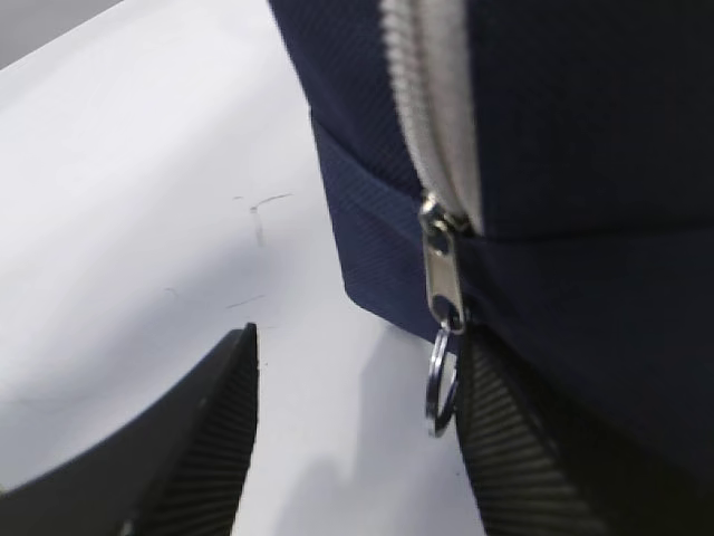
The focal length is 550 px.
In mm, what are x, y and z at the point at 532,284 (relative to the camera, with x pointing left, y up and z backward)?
(-30, -6, -94)

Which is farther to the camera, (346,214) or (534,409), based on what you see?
(346,214)

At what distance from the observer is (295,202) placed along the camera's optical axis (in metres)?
0.266

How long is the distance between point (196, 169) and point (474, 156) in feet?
0.876

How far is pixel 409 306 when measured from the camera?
15.2 cm

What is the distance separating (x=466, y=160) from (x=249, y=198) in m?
0.222

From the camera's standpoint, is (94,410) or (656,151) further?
(94,410)

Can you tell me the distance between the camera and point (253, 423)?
11.5cm

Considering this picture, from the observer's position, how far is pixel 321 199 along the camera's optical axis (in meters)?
0.262

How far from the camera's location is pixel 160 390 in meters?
0.212

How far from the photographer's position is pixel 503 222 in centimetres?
8.2

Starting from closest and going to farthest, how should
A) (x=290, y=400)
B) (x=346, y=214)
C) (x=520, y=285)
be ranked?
(x=520, y=285) → (x=346, y=214) → (x=290, y=400)

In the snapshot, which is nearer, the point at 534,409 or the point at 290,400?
the point at 534,409

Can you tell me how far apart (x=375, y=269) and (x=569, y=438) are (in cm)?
7.8

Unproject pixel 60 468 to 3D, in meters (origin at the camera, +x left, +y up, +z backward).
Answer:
(0.038, -0.028, -0.070)

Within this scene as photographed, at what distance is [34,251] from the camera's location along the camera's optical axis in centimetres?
29.9

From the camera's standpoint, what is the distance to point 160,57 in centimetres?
43.8

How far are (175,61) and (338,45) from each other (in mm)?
387

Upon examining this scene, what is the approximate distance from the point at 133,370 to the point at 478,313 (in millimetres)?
163

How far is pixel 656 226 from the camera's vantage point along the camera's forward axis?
7.8cm

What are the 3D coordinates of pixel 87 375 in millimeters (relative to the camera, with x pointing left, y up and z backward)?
(112, -53, -228)

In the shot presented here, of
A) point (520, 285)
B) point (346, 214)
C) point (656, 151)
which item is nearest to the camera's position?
point (656, 151)

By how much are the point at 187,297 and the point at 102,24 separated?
0.423 meters
